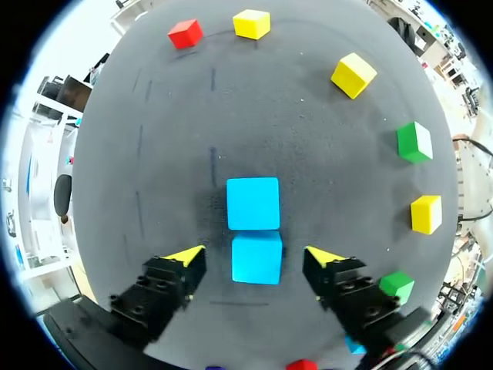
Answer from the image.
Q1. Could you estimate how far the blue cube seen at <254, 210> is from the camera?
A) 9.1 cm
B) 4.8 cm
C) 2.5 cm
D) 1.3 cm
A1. A) 9.1 cm

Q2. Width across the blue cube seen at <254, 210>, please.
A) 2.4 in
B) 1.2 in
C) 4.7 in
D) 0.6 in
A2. B) 1.2 in

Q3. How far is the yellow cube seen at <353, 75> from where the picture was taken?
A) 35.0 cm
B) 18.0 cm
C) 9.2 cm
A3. C) 9.2 cm

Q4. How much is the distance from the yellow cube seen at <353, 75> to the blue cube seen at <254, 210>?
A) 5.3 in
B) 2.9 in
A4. A) 5.3 in

